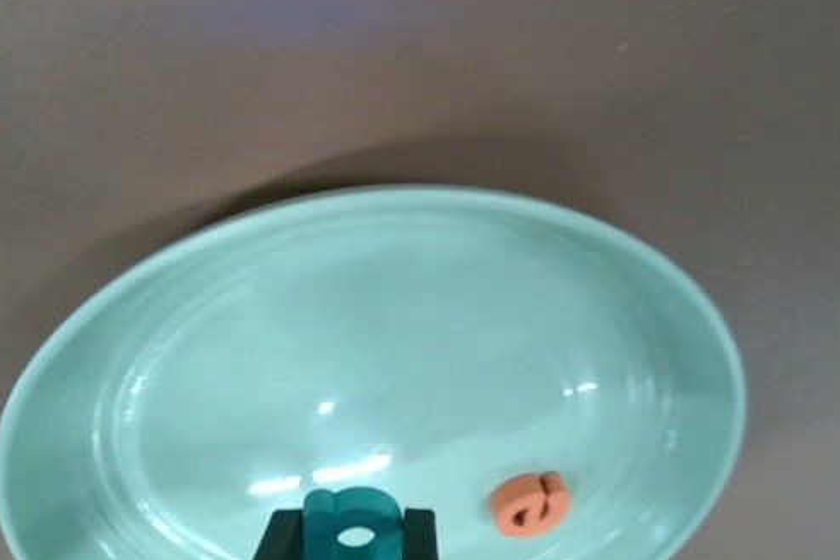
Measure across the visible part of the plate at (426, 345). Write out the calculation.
Actual size ≈ 17.8 cm
Edges: (7, 404), (744, 401)
Size in the image = sqrt((744 - 7)^2 + (404 - 401)^2) = 737 px
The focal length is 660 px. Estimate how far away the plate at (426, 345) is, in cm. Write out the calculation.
Distance = focal length * actual size / size in the image = 660 * 17.8 / 737 = 15.9 cm
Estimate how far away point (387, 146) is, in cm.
14.6
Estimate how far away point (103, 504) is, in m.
0.187
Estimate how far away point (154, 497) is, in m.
0.194
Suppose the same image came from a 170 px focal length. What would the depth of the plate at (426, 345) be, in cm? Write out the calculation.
Distance = focal length * actual size / size in the image = 170 * 17.8 / 737 = 4.1 cm
